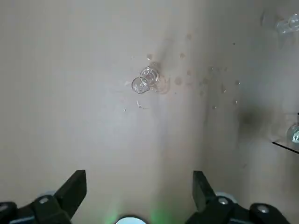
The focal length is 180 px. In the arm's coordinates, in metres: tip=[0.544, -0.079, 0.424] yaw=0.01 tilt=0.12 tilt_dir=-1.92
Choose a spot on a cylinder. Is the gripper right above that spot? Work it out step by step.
Cylinder: at (147, 80)
Spot straight below the gripper: (155, 98)
Error right in the picture ~ -0.027 m
Error up in the picture ~ 0.054 m
Picture right, in the arm's axes = (cos(yaw), sin(yaw)) = (cos(0.01), sin(0.01)) = (1.000, 0.010)
Picture up, in the arm's axes = (-sin(yaw), cos(yaw)) = (-0.010, 1.000)
Move = error right * picture right + error up * picture up = -0.027 * (1.000, 0.010) + 0.054 * (-0.010, 1.000) = (-0.028, 0.054) m
New position = tip + move = (0.544, -0.079) + (-0.028, 0.054) = (0.516, -0.025) m
Length of the move = sqrt((-0.028)**2 + 0.054**2) = 0.061 m
Lined up (within 0.02 m)? 0.061 >= 0.02, so no
